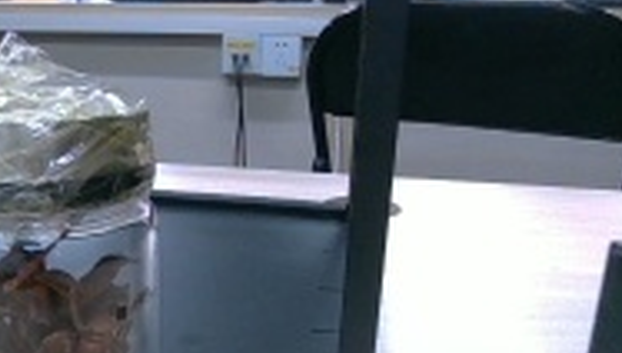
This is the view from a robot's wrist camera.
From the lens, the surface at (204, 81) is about 181 cm away.
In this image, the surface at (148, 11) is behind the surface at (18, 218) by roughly 161 cm.
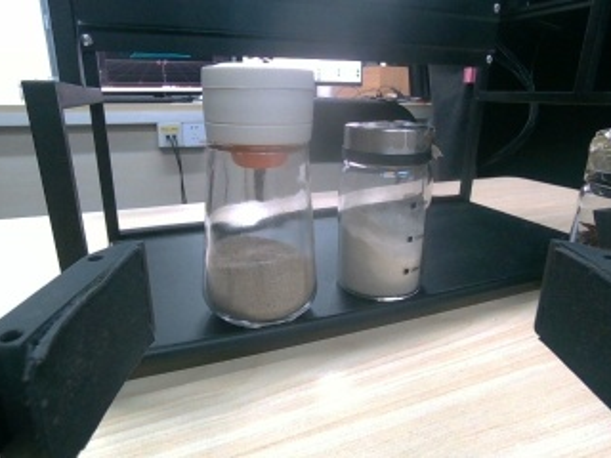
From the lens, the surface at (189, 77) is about 205 cm away.
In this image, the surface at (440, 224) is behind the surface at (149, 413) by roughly 29 cm.
